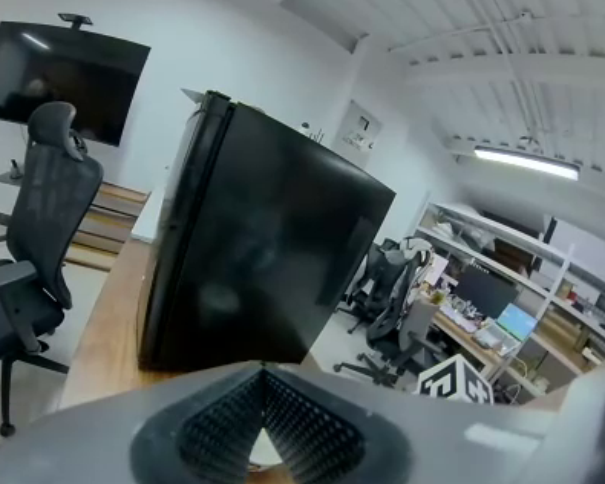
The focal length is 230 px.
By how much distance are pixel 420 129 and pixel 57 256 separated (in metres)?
3.41

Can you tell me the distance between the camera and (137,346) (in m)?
0.34

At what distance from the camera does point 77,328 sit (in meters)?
0.83

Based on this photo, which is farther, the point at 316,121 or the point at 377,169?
the point at 377,169

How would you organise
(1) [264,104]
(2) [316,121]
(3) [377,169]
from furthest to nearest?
(3) [377,169] → (2) [316,121] → (1) [264,104]

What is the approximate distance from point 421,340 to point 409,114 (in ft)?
7.79

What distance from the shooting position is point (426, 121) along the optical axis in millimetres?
2655

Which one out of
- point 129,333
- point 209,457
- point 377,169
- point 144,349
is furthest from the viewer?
point 377,169

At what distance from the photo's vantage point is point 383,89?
215.0 cm

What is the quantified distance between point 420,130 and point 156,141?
2.85 meters

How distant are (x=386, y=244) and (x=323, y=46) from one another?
2.04 metres

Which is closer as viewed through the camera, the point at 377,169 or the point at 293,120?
the point at 293,120

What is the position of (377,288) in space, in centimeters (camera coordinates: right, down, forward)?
(79.6, 48.2, 241.9)

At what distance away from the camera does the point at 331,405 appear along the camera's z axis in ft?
0.23

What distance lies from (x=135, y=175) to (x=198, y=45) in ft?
3.75

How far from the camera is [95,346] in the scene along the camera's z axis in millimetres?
304

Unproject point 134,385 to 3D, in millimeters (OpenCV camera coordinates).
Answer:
(-284, 254, 293)

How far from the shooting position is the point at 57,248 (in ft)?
1.66

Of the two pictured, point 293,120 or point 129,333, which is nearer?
point 129,333

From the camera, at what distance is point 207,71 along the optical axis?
1.47 m

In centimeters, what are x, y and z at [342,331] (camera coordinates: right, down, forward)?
(44.1, 94.0, 238.1)

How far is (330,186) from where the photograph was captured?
0.36 m

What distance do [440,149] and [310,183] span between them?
137.00 inches
